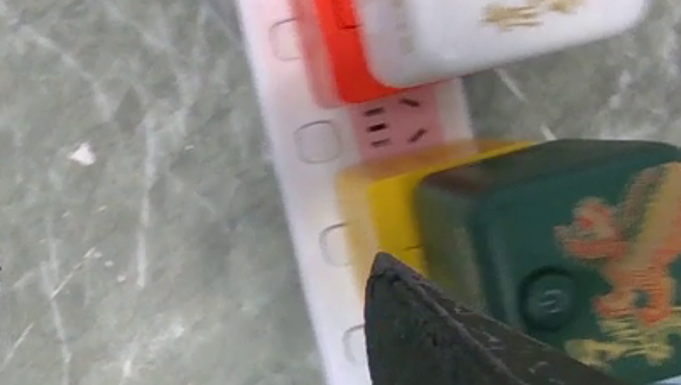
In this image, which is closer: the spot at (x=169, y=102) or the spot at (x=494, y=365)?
the spot at (x=494, y=365)
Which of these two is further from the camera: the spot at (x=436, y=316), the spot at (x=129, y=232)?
the spot at (x=129, y=232)
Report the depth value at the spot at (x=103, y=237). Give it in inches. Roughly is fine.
around 13 in
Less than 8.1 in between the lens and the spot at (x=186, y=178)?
no
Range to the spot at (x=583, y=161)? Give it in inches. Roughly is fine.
around 7 in
